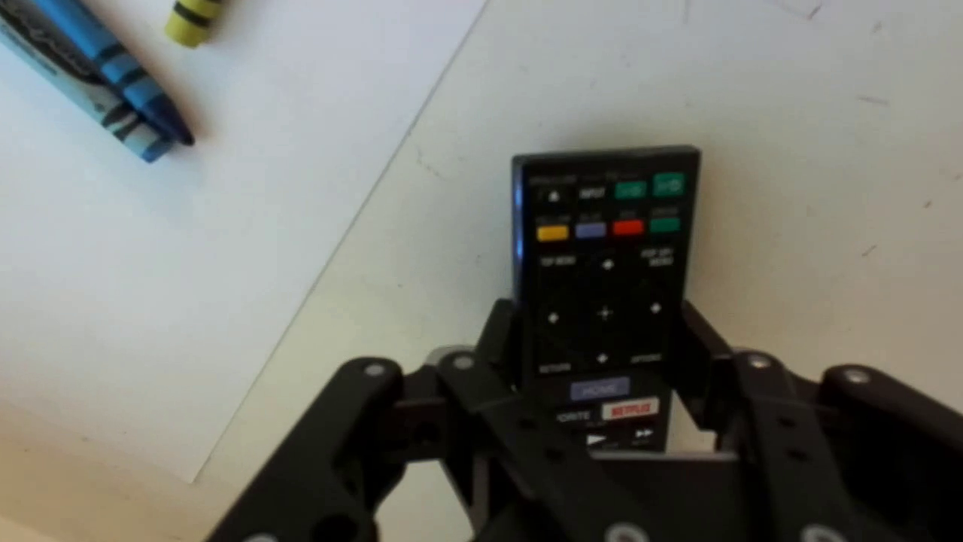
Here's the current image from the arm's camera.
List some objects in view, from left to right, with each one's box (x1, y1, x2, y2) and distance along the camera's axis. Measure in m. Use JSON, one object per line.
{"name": "white paper sheet", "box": [0, 0, 483, 480], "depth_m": 0.165}
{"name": "blue crayon", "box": [0, 0, 173, 163], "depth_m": 0.128}
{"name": "blue crayon", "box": [33, 0, 194, 145], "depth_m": 0.129}

